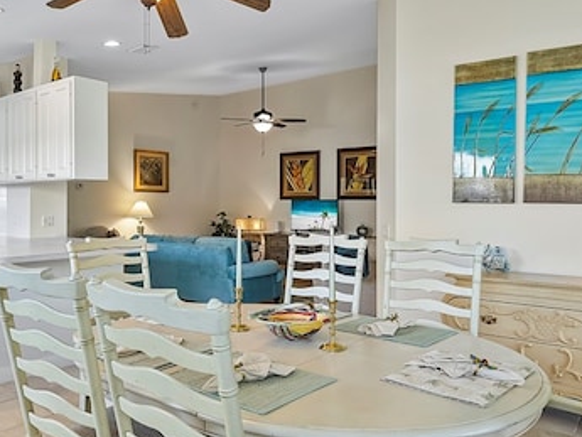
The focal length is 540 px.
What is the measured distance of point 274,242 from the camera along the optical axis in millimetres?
7447

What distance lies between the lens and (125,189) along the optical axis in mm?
7836

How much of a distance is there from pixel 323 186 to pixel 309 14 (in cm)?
326

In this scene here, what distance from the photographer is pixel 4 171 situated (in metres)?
4.98

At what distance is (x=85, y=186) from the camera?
24.3 feet

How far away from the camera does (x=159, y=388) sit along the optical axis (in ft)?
4.11

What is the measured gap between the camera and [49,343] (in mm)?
1567

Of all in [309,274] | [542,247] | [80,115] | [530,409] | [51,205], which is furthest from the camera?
[51,205]

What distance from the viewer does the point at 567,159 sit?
331 centimetres

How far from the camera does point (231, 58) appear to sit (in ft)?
19.6

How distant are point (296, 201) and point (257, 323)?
5.36 metres

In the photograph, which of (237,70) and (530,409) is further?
(237,70)

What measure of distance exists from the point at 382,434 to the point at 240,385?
1.45 feet

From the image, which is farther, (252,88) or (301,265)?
(252,88)

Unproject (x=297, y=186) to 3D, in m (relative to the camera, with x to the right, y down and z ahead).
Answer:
(0.08, -0.47, 7.70)

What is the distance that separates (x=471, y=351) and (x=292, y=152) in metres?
5.96

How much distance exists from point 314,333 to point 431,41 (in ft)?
8.17

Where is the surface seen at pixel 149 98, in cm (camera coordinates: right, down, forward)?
(-218, -184, 804)

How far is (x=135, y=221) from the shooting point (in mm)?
7870

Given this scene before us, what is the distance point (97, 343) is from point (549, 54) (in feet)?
10.2

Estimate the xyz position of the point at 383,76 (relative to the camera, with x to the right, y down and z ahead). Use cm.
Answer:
(70, -108, 410)

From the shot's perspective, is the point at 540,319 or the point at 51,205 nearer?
the point at 540,319

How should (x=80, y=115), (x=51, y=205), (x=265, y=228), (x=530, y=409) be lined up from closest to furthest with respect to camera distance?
(x=530, y=409), (x=80, y=115), (x=51, y=205), (x=265, y=228)
